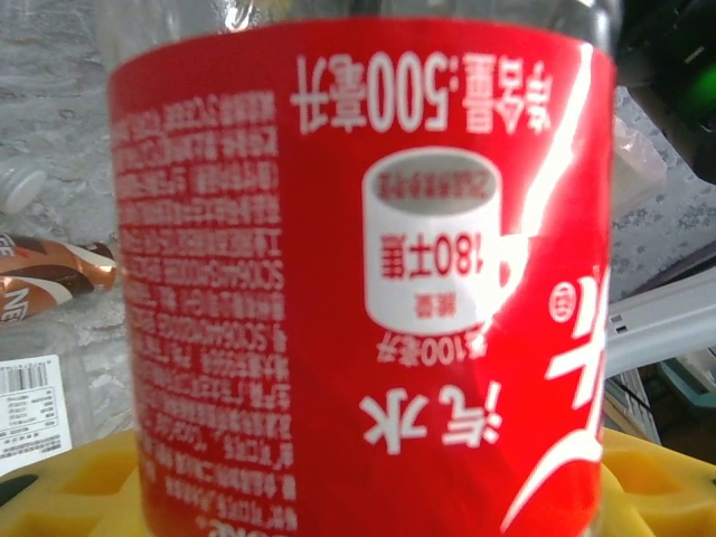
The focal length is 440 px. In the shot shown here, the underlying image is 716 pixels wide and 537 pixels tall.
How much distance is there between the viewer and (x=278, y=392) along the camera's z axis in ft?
0.148

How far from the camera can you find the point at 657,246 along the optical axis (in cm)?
59.8

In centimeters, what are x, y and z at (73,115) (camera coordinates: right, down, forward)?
(-27.1, -14.3, 40.5)

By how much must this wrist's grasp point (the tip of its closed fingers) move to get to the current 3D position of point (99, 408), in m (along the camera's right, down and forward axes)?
(-0.177, 0.058, 0.196)

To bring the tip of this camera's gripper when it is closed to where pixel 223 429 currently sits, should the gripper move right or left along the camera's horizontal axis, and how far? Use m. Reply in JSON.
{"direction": "left", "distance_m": 0.016}

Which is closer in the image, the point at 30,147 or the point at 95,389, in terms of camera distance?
the point at 95,389

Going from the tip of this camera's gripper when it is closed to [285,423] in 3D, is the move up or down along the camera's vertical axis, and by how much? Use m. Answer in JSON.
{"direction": "up", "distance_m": 0.019}

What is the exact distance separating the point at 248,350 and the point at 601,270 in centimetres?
4.3

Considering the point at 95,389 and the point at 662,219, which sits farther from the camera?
the point at 662,219

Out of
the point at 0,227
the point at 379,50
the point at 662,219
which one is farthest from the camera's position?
the point at 662,219

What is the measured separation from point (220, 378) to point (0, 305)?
0.280 m

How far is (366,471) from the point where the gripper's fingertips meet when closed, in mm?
51

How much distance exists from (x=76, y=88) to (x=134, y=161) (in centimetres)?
47.9

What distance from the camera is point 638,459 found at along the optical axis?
6.9cm

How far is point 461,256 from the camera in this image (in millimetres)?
45

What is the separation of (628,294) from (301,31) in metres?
0.739

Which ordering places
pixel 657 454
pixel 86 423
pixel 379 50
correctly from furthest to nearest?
pixel 86 423 > pixel 657 454 > pixel 379 50

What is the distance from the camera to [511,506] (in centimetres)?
4.6

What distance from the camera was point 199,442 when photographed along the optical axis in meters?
0.048

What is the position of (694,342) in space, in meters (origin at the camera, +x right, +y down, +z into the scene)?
(0.270, 0.060, 0.355)

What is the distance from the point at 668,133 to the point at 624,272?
1.647ft

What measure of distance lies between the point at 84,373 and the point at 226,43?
320mm

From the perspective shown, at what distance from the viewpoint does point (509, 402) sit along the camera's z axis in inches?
1.82

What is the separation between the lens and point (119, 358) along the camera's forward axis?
0.315 metres

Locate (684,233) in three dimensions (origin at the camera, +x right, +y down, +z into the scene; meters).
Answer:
(0.432, -0.048, 0.585)

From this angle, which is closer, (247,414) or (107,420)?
(247,414)

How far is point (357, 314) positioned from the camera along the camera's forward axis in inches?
1.74
